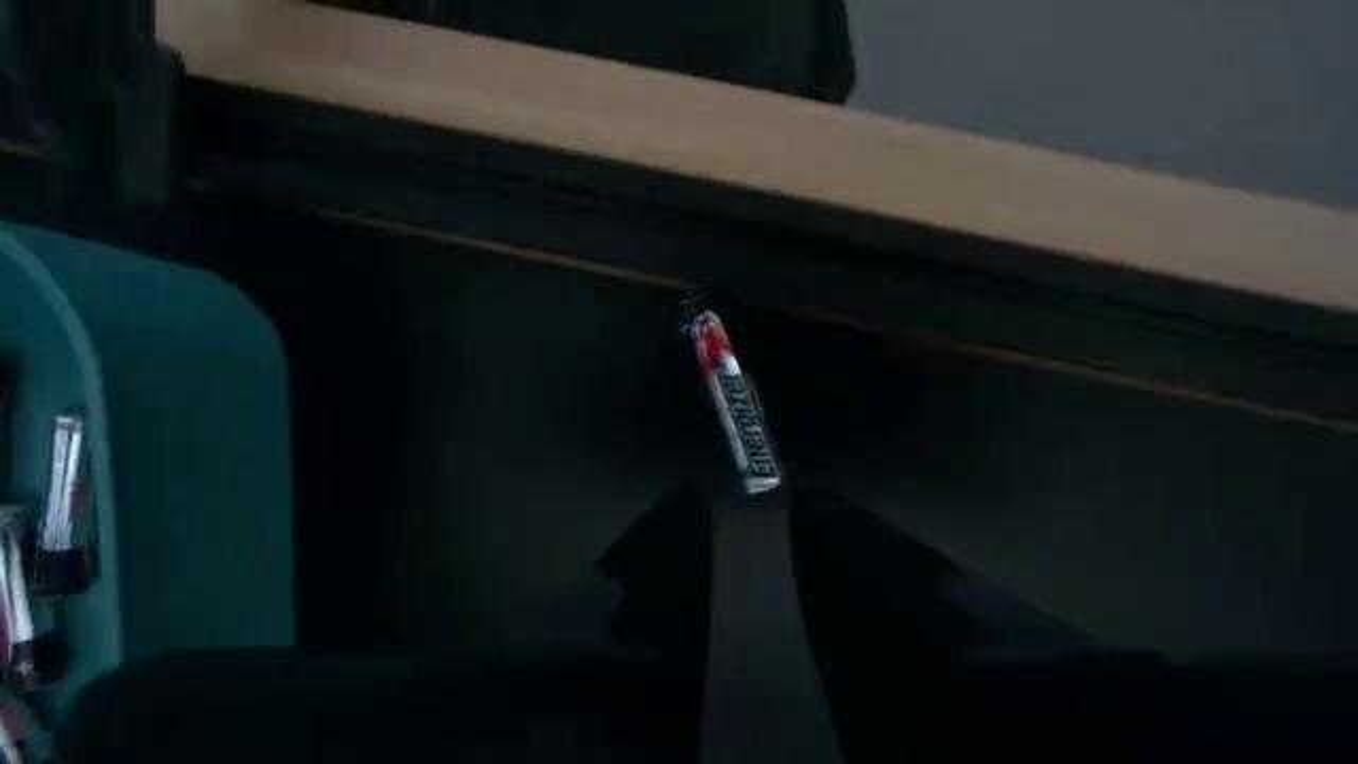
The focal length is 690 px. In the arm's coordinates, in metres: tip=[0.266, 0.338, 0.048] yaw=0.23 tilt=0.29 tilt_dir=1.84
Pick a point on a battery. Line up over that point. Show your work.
Battery: at (724, 374)
Spot straight below the gripper: (735, 470)
Error right in the image ≈ -0.002 m
Error up in the image ≈ 0.020 m
Image right, in the arm's axes = (cos(yaw), sin(yaw)) = (cos(0.23), sin(0.23)) = (0.974, 0.228)
Image up, in the arm's axes = (-sin(yaw), cos(yaw)) = (-0.228, 0.974)
Move = error right · image right + error up · image up = -0.002 · (0.974, 0.228) + 0.020 · (-0.228, 0.974) = (-0.007, 0.019) m
Goal = tip + move = (0.266, 0.338) + (-0.007, 0.019) = (0.259, 0.357) m
Distance to move = √((-0.007)² + 0.019²) = 0.02025 m
Lined up to begin with (within 0.02 m)? 0.02025 ≥ 0.02, so no
